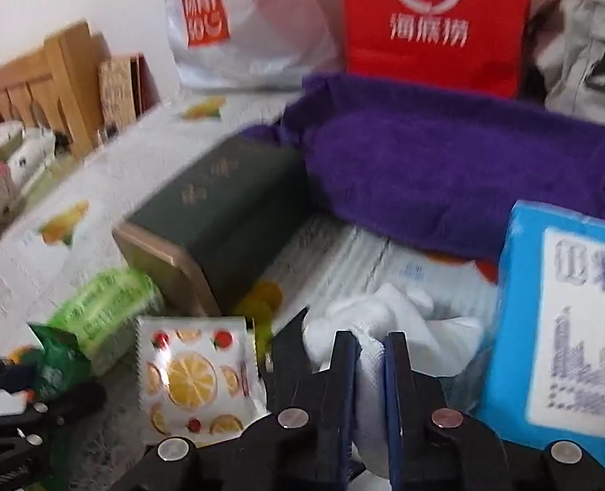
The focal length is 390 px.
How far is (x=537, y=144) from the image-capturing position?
0.335 m

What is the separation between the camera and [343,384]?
0.090 m

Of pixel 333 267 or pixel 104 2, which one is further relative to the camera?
pixel 104 2

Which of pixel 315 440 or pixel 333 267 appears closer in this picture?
pixel 315 440

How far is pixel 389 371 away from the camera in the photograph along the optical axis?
3.85 inches

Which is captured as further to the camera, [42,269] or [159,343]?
[42,269]

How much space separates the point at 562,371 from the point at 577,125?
31.7cm

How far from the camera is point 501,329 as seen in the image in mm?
147

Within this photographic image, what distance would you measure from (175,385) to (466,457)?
152 mm

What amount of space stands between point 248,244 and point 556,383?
187 mm

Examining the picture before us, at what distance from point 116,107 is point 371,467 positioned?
98.1 centimetres

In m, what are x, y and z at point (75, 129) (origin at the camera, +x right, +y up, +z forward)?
(-0.637, 0.308, 0.893)

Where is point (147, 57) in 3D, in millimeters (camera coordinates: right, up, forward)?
(-377, 429, 773)

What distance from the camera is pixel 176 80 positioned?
78.1 cm

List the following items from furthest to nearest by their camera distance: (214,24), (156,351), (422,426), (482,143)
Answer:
(214,24), (482,143), (156,351), (422,426)

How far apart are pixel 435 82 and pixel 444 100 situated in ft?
0.224

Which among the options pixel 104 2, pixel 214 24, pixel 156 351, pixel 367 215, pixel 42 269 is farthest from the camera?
pixel 104 2

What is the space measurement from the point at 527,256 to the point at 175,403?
0.190 m

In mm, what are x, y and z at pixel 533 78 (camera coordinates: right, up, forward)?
(291, 221, 399)

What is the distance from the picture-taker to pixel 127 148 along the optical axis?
447mm

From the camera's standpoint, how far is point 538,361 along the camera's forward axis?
129 millimetres

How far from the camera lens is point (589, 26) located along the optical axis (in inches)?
11.51

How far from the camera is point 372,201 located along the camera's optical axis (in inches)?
10.08
